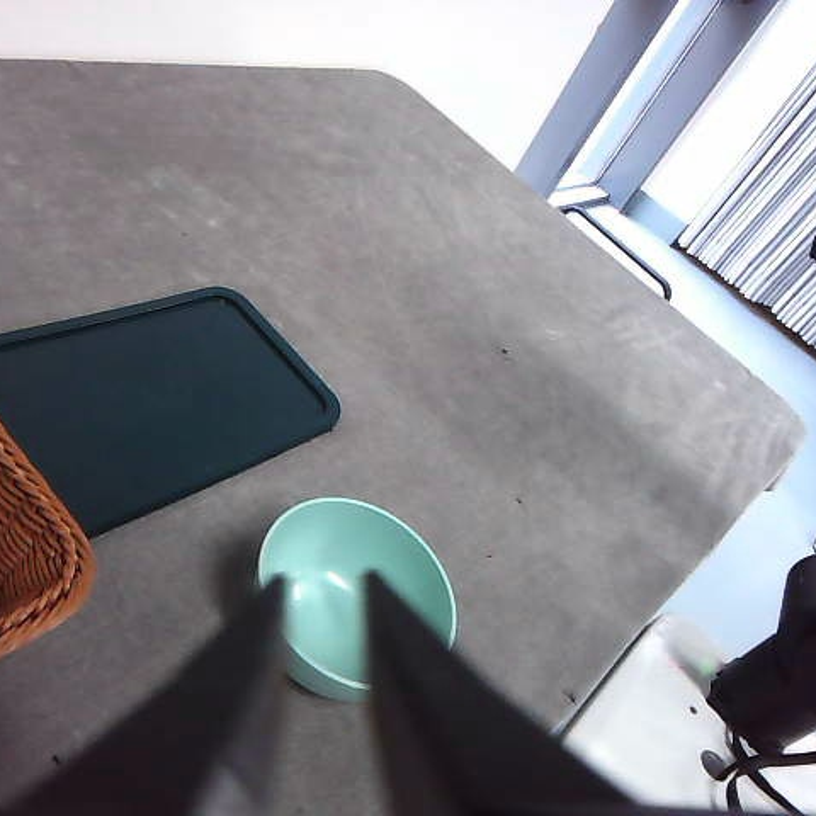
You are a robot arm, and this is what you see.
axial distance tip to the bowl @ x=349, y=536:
13 inches
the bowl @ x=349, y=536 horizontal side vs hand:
right
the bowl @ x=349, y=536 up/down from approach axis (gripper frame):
7 inches down
